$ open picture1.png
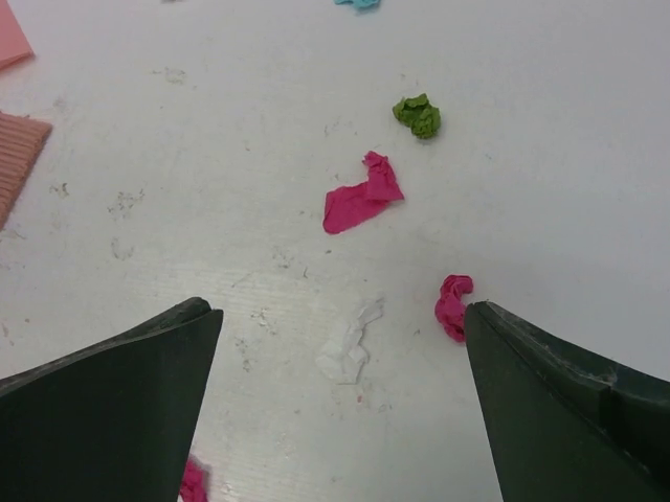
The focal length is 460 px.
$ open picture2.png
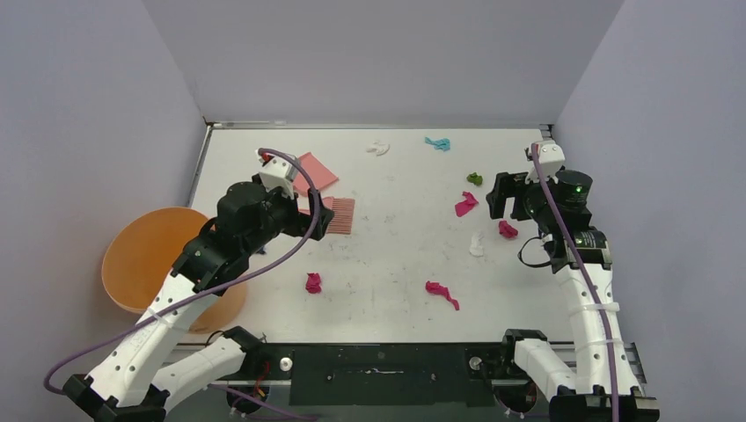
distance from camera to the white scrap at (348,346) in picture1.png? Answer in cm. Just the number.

38.2

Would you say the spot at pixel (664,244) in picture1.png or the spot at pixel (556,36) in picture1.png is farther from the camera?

spot at pixel (556,36) in picture1.png

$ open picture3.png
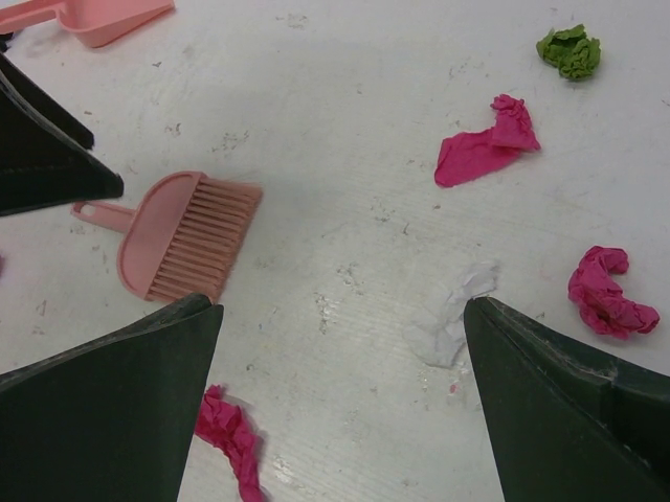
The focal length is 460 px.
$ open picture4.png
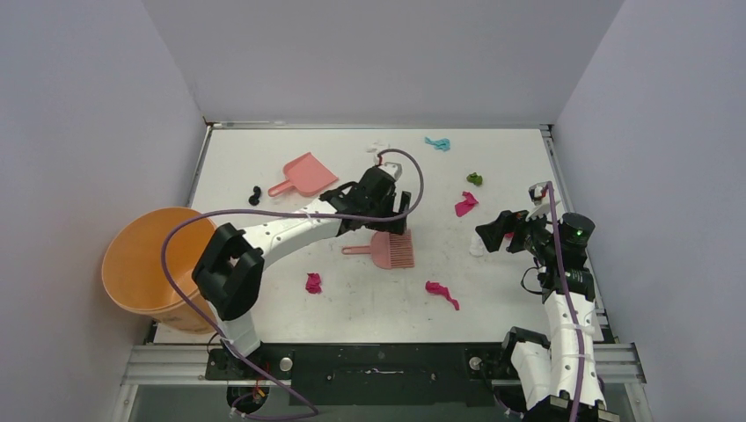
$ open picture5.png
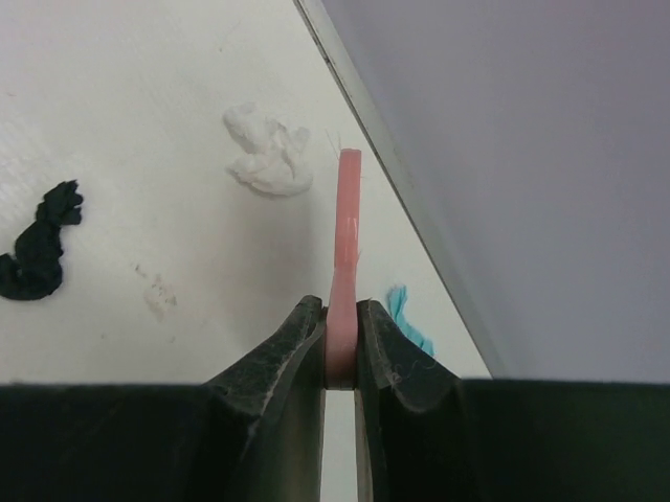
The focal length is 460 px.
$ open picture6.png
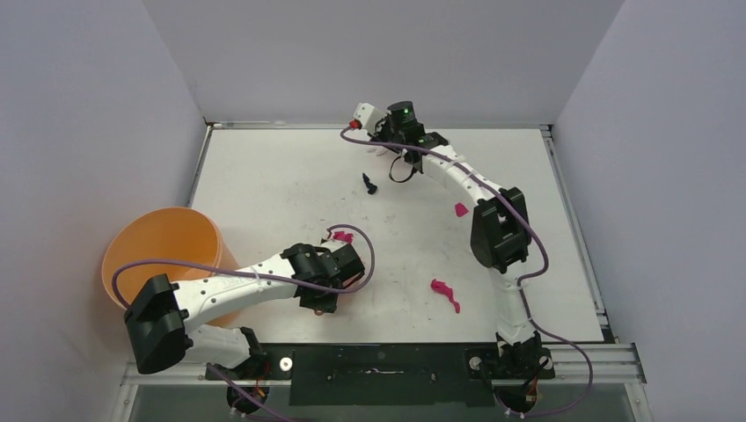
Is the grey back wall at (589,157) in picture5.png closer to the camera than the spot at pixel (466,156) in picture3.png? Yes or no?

Yes.

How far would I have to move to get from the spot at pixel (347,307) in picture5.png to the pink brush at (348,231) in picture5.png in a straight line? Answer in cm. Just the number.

6.1

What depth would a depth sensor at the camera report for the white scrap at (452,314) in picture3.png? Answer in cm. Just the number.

29.9

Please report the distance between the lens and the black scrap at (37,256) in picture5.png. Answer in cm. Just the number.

24.7

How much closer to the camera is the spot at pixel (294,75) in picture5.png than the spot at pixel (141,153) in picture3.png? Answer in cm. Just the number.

11.2

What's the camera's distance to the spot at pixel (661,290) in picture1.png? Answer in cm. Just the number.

38.6

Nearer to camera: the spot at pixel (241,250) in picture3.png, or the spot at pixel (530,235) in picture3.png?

spot at pixel (530,235) in picture3.png

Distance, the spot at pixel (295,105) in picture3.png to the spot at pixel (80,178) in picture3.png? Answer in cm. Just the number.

20.5

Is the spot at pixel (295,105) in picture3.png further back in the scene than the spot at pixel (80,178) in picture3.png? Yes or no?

Yes.

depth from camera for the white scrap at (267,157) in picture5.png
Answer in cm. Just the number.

32.6

